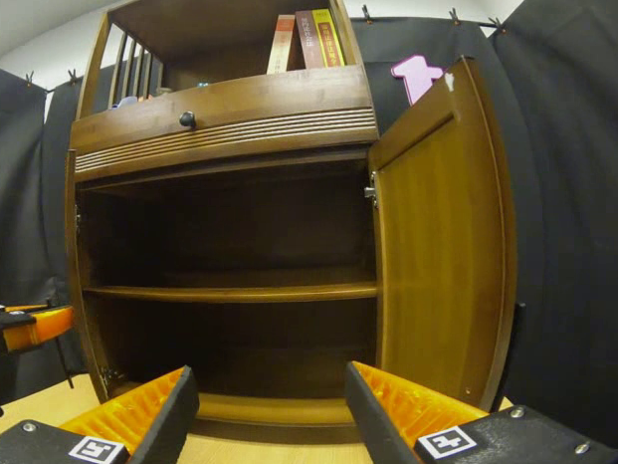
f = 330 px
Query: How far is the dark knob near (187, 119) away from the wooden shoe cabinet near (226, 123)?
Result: Approximately 6 cm
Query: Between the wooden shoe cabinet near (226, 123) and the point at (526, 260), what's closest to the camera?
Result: The wooden shoe cabinet near (226, 123)
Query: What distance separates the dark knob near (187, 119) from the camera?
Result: Approximately 45 cm
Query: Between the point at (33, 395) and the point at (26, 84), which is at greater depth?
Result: The point at (26, 84)
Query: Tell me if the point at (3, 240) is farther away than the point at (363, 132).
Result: Yes
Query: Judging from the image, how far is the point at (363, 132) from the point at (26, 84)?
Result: Approximately 161 cm
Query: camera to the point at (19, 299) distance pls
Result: Approximately 81 cm
